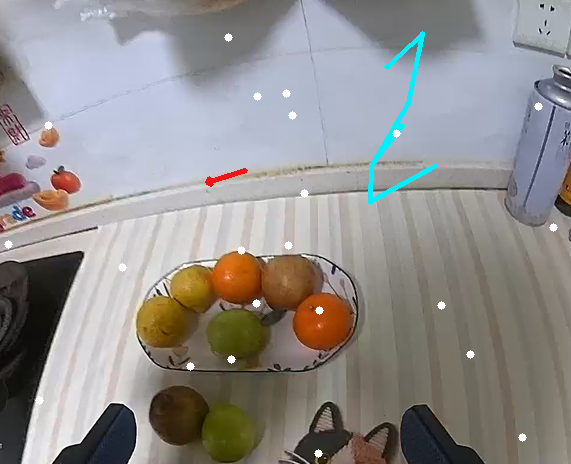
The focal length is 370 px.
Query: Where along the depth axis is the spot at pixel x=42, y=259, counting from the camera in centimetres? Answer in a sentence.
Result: From the look of it, the spot at pixel x=42, y=259 is 61.4 cm from the camera.
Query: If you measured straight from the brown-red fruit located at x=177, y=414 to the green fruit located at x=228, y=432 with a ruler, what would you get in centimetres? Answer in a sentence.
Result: Between the brown-red fruit located at x=177, y=414 and the green fruit located at x=228, y=432, the distance is 5.6 cm.
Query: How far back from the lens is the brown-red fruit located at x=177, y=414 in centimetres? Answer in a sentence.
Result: The brown-red fruit located at x=177, y=414 sits 32.2 cm from the camera.
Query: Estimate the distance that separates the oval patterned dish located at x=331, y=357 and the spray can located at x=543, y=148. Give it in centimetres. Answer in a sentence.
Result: The estimated distance from the spray can located at x=543, y=148 to the oval patterned dish located at x=331, y=357 is 39.3 cm.
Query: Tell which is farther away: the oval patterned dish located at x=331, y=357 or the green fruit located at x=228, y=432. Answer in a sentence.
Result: Looking at the oval patterned dish located at x=331, y=357 and the green fruit located at x=228, y=432, the one further back is the oval patterned dish.
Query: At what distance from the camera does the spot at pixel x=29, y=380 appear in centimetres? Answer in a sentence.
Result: The spot at pixel x=29, y=380 sits 43.1 cm from the camera.
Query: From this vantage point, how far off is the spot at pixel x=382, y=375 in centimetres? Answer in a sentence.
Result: In camera coordinates, the spot at pixel x=382, y=375 has a depth of 37.1 cm.
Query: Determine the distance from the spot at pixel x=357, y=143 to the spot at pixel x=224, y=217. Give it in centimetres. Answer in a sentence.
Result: The actual distance between the spot at pixel x=357, y=143 and the spot at pixel x=224, y=217 is close to 23.5 cm.
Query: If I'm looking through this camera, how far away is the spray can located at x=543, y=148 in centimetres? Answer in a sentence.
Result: Looking through the camera, the spray can located at x=543, y=148 is about 39.1 cm away.
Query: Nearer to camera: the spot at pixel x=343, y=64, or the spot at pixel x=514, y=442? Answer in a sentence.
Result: Looking at the spot at pixel x=343, y=64 and the spot at pixel x=514, y=442, what sits nearer the lens is the spot at pixel x=514, y=442.
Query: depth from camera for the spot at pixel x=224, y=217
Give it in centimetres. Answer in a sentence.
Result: The range from the camera to the spot at pixel x=224, y=217 is 58.2 cm.
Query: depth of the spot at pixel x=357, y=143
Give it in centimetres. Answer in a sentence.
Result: The estimated depth of the spot at pixel x=357, y=143 from the camera is 52.4 cm.
